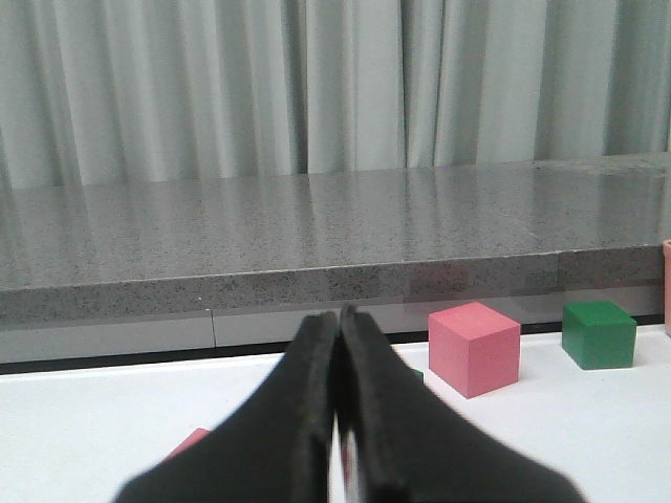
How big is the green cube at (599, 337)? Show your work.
Actual size ≈ 6.8 cm
Edges: (599, 301), (599, 369)
Size in the image = 369 - 301 = 68 px
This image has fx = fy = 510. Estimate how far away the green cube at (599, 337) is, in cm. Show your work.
Depth = focal length × actual size / size in the image = 510 × 6.8 / 68 = 51.0 cm
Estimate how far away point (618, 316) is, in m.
0.502
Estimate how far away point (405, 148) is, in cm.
115.9
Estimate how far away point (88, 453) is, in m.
0.427
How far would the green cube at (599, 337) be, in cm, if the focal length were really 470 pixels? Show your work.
Depth = focal length × actual size / size in the image = 470 × 6.8 / 68 = 47.0 cm
